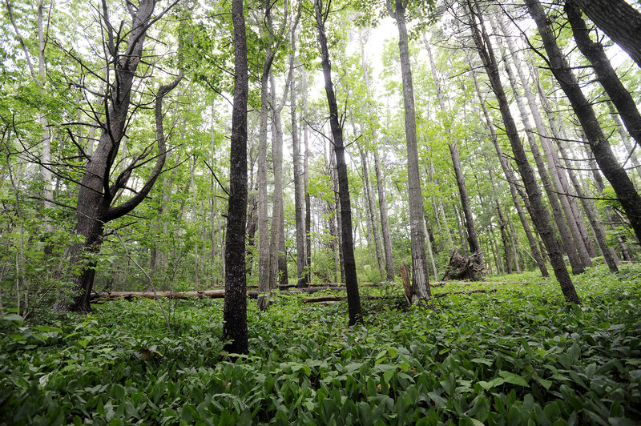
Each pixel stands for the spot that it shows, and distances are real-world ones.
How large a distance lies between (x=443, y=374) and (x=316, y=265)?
46.9 feet

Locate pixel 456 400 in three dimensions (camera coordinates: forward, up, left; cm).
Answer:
(180, -131, -95)

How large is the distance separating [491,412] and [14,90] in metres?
12.1

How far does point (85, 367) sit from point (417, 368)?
2922mm

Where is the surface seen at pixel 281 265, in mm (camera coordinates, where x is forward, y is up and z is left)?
(12930, -2619, 1940)

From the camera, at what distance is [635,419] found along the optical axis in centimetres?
141

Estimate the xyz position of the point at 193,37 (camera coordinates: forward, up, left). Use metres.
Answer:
(6.05, 4.11, 2.97)

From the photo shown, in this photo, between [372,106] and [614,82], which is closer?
[614,82]

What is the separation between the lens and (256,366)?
2.66 meters

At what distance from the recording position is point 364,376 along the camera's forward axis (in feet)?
7.19

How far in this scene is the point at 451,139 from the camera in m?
13.5

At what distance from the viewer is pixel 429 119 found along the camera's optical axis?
59.4 ft

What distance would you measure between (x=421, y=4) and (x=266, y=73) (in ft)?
14.9

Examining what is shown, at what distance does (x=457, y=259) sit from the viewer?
43.2 ft

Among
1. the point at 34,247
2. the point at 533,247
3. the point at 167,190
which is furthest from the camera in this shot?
the point at 167,190

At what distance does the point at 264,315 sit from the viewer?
523 centimetres

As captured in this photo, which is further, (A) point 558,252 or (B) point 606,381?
(A) point 558,252

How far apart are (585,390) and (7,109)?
12317 mm

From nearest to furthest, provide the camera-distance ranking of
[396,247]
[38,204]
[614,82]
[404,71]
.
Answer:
[614,82] → [38,204] → [404,71] → [396,247]

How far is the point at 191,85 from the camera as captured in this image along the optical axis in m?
11.5

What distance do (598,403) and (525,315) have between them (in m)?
2.46

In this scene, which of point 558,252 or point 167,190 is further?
point 167,190

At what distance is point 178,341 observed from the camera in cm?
314
